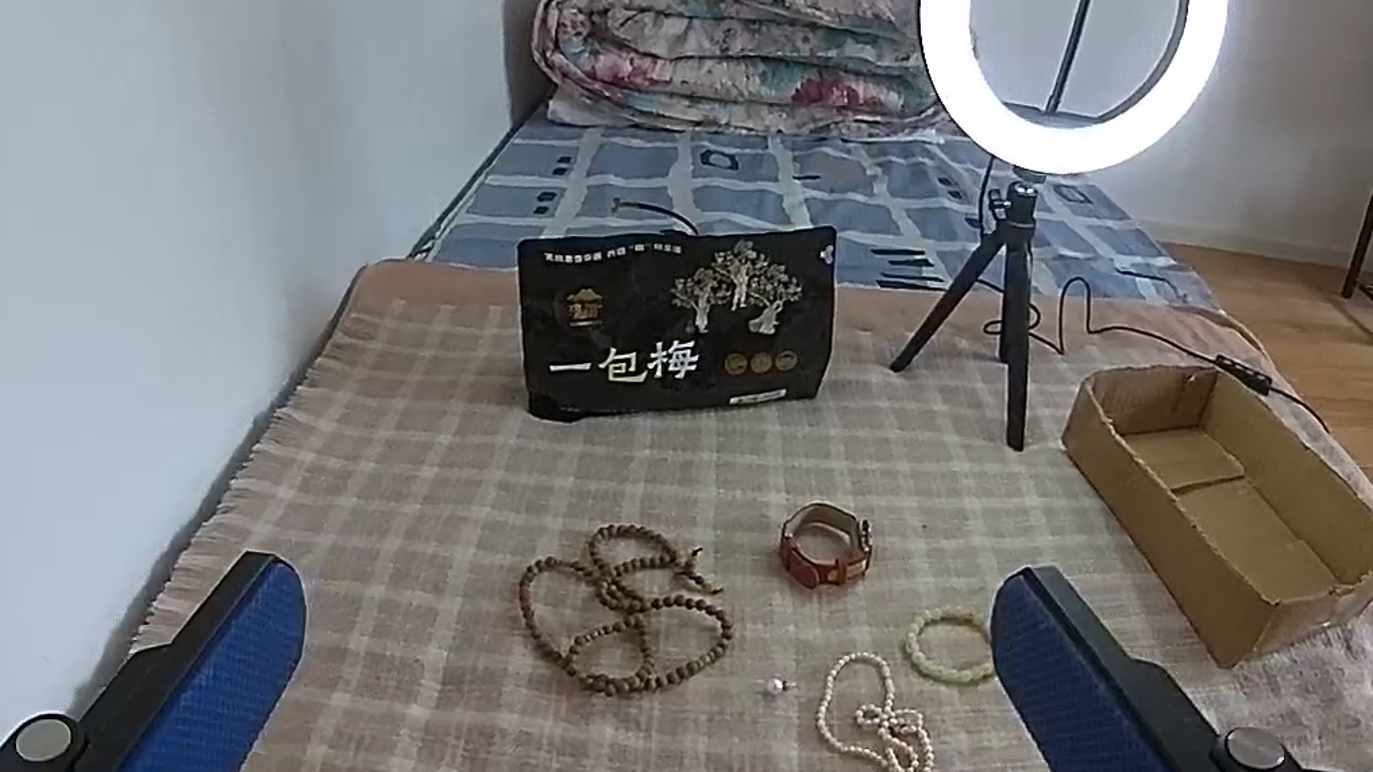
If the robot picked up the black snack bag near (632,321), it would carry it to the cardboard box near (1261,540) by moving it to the right in the frame.
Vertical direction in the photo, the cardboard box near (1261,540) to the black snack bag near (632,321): up.
